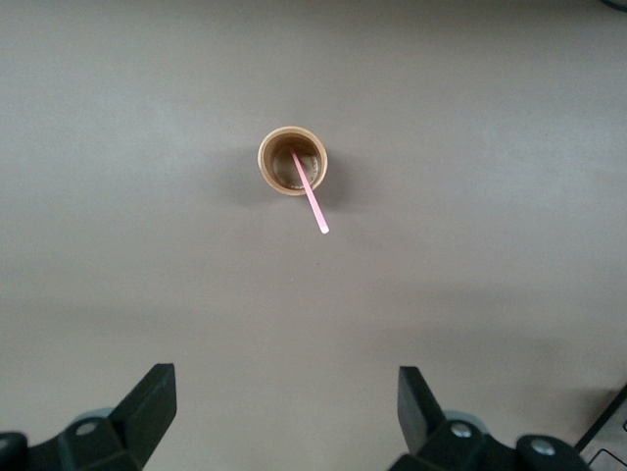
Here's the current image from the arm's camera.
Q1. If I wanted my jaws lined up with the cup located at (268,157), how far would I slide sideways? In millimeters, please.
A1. That's 47 millimeters to the left.

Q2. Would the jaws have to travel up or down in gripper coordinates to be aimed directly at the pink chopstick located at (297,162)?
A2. Move up.

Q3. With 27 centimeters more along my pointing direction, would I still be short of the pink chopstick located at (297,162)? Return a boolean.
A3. True

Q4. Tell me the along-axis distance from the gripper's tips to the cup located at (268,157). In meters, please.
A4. Roughly 0.34 meters.

